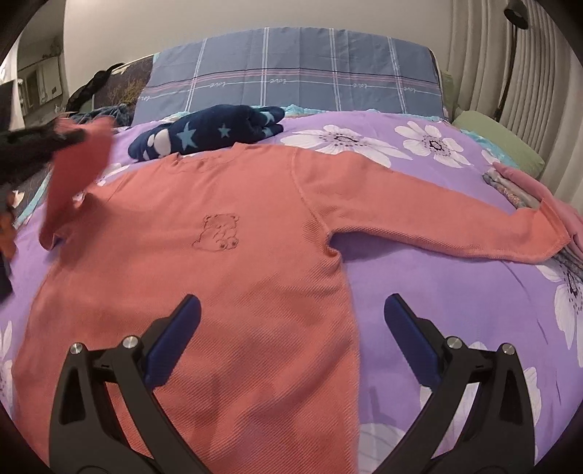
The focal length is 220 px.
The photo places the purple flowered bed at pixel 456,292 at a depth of 6 inches.
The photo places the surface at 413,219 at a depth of 8 inches.
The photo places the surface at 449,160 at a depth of 17 inches.
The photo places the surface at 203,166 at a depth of 12 inches.
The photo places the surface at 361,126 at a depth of 20 inches.
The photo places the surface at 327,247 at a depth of 8 inches.
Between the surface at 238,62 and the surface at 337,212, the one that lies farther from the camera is the surface at 238,62.
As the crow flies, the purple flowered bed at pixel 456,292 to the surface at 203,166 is 14 inches.
